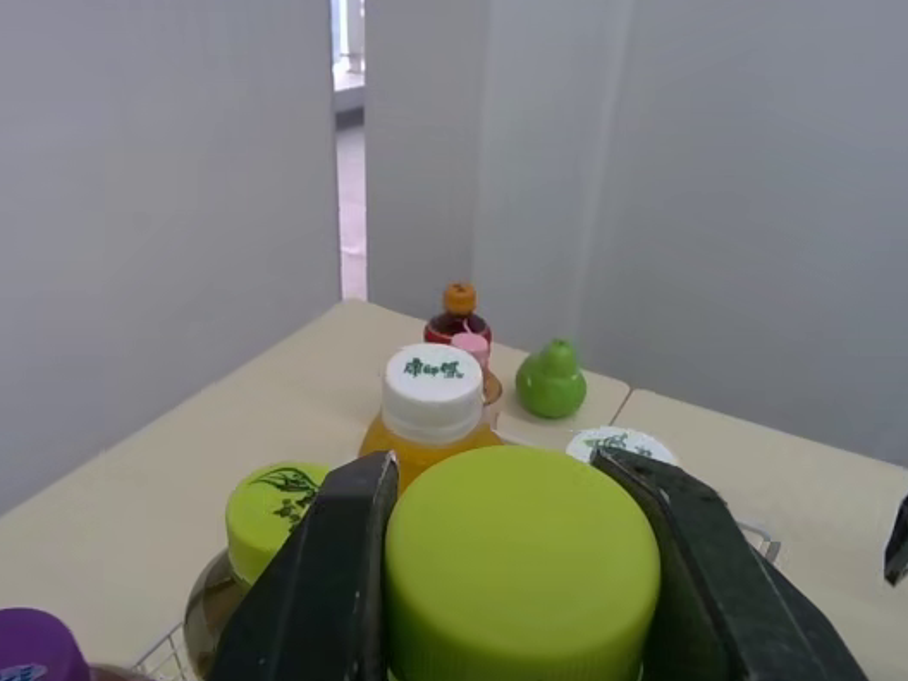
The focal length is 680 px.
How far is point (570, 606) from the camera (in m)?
0.068
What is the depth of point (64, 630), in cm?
13.6
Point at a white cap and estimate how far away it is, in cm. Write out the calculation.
Position in the image: (432, 386)
Opposite edges: (382, 394), (482, 394)
Size in pixels = 482 - 382 = 100 px
Actual size ~ 2.9 cm
Distance = focal length * actual size / size in pixels = 680 * 2.9 / 100 = 19.7 cm
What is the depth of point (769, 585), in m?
0.065
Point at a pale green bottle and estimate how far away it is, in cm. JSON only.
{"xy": [525, 566], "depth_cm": 7.1}
